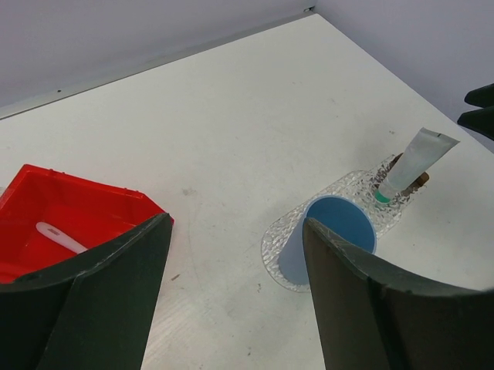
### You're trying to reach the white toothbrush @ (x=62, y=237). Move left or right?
Left, judging by the image.

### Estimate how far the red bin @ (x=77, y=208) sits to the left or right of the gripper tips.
Around 22.1cm to the left.

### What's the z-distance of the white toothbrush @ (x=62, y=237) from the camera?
It's about 36.9cm away.

